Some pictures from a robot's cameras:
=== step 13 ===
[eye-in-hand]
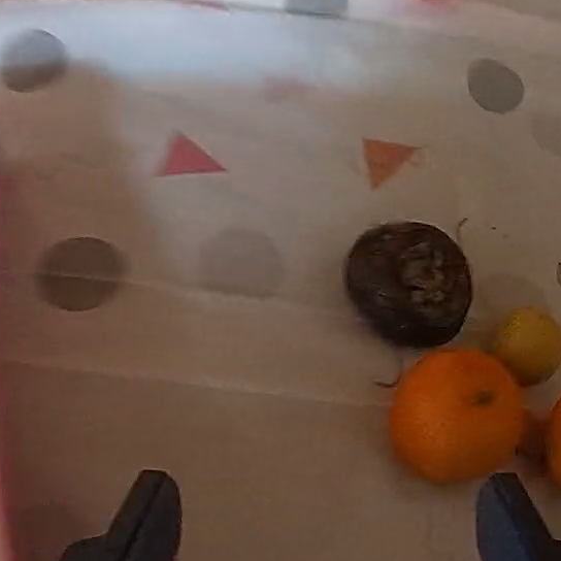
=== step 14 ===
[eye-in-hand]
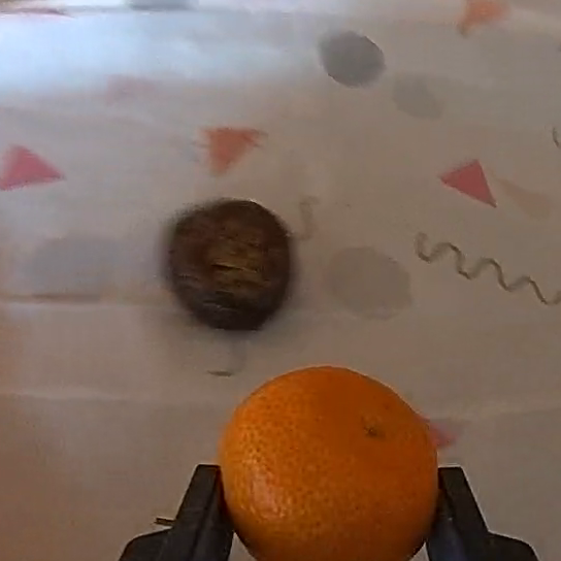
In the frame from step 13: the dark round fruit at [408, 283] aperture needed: 4.3 cm
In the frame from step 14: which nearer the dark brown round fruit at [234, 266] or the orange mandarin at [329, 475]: the orange mandarin
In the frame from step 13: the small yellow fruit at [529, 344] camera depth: 20.1 cm
